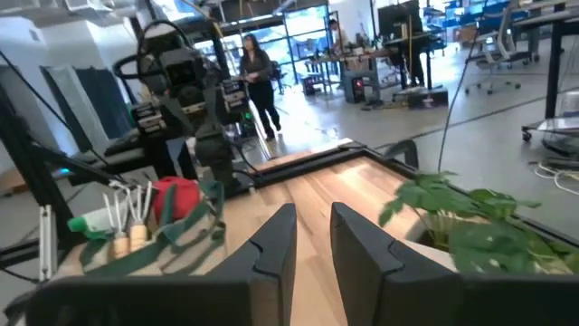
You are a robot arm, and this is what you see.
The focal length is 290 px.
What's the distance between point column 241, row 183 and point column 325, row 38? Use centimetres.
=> 502.0 cm
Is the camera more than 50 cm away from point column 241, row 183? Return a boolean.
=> True
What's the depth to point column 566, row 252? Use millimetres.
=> 300 mm
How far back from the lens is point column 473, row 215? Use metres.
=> 0.285 m
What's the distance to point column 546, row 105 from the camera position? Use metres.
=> 2.496 m
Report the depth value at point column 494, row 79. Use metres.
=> 4.502 m
